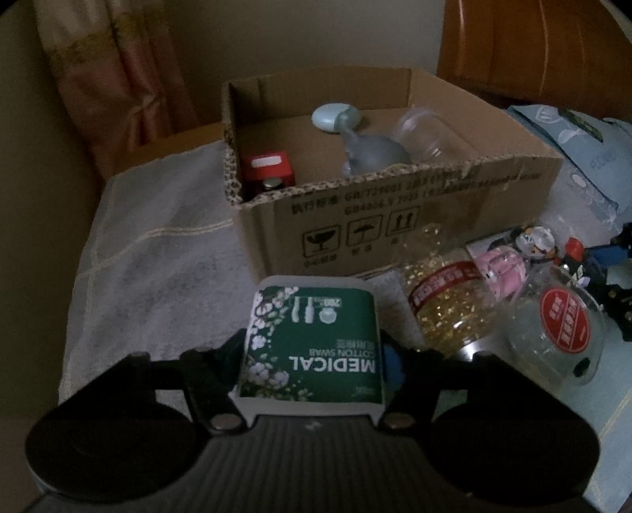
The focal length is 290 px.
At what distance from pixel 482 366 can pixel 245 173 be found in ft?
0.494

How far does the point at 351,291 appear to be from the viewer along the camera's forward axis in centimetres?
13.1

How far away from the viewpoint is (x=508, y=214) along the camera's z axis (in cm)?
18.9

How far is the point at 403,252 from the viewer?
178mm

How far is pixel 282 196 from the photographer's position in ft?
0.400

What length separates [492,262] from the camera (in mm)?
164

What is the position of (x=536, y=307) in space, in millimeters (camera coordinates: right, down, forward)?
(124, 24, 127)

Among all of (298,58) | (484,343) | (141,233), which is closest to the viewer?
(484,343)

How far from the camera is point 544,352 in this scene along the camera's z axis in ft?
0.372

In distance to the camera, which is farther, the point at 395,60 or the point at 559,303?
the point at 395,60

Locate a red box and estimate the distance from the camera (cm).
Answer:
(268, 168), 16.1 cm

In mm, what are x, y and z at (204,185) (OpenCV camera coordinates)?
(-100, -74, 253)

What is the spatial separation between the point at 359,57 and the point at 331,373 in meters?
0.878

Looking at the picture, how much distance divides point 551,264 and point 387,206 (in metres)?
0.176

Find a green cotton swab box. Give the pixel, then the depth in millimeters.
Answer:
(316, 347), 114 millimeters

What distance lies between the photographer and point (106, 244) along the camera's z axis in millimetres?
216

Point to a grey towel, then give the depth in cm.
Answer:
(157, 252), 20.2 cm

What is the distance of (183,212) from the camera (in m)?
0.230

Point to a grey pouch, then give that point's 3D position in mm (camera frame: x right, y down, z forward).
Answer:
(371,156), at (40, -74, 188)

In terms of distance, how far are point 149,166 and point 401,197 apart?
0.289 m

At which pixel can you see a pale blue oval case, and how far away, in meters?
(336, 118), 0.277 meters

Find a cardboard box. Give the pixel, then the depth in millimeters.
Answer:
[395, 220], 156 millimeters
